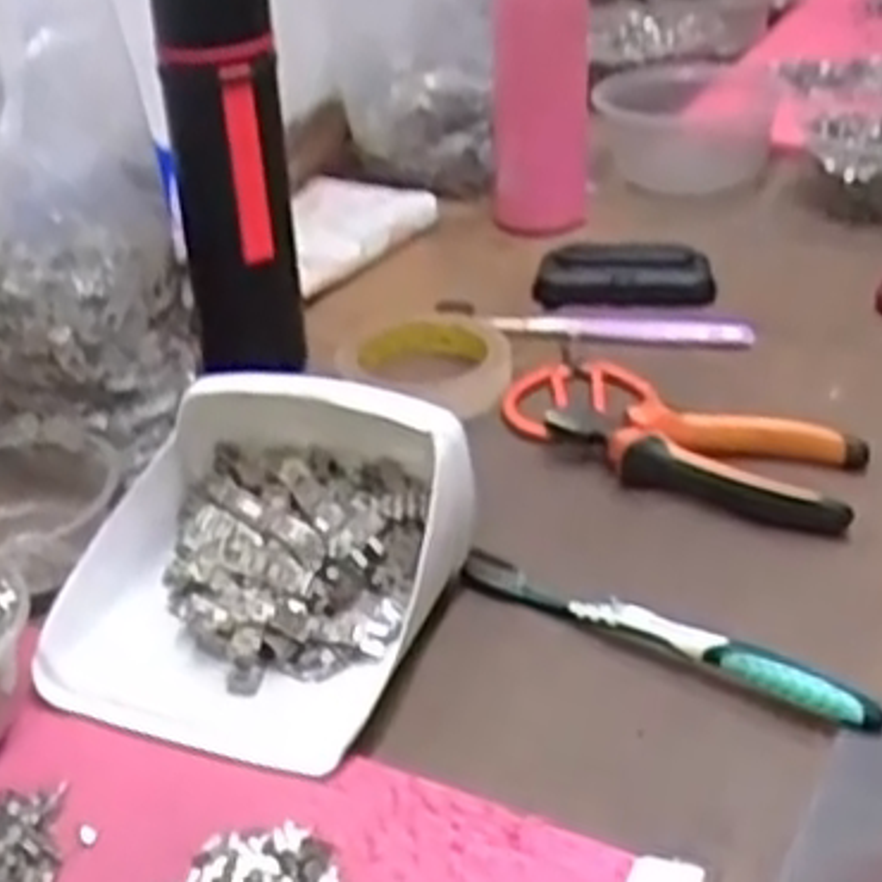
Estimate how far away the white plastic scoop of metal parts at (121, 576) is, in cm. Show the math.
Edge pixels: (375, 385), (159, 739)
Actual size: about 18.0 cm
Size in pixels = sqrt((375 - 159)^2 + (739 - 385)^2) = 415 px
Focal length: about 1400 px
Distance = focal length * actual size / size in pixels = 1400 * 18.0 / 415 = 60.7 cm
